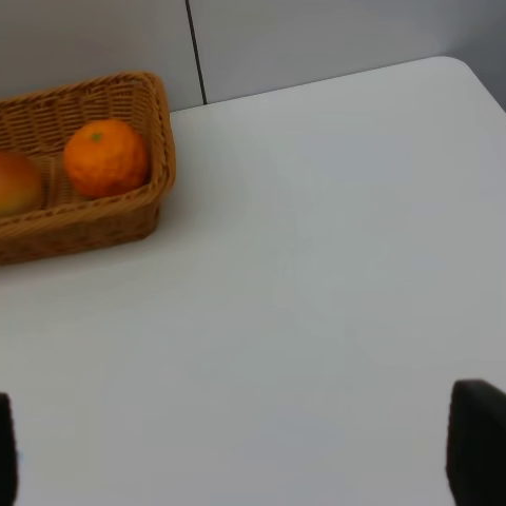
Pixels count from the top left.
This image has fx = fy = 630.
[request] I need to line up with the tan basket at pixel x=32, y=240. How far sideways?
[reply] Left by 14.4 centimeters
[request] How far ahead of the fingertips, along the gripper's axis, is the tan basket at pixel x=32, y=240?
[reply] 37.6 centimeters
